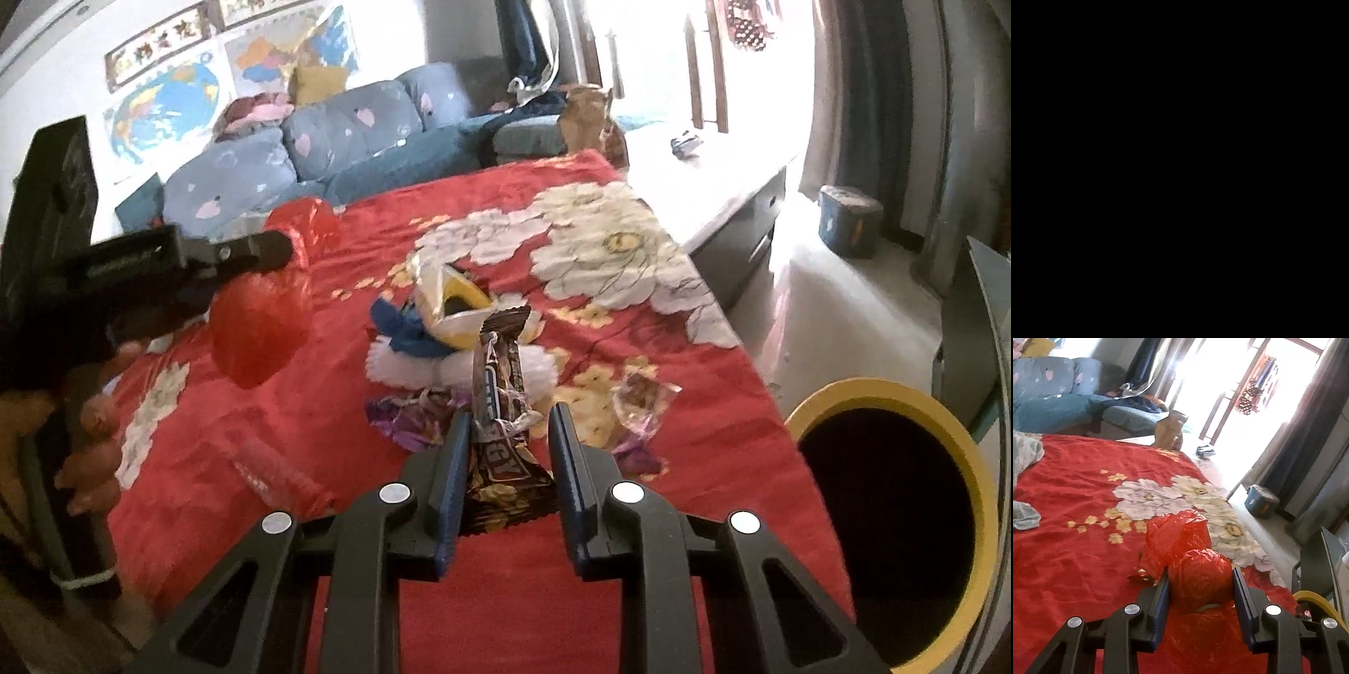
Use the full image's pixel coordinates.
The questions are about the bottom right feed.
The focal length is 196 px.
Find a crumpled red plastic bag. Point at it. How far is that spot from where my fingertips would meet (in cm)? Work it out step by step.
Where the fingertips would meet: pixel (1202, 575), depth ≈ 13.1 cm
Crumpled red plastic bag: pixel (1195, 570), depth ≈ 10.7 cm
Forward = object depth − fingertip depth = 10.7 − 13.1 = -2.4 cm
Right of the fingertips ≈ -0.4 cm
Down from the fingertips ≈ -0.9 cm
Distance = √(forward² + right² + down²) = √((-2.4)² + (-0.4)² + (-0.9)²) = 2.6 cm
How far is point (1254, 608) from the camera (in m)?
0.080
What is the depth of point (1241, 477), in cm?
136.8
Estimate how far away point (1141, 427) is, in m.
1.530
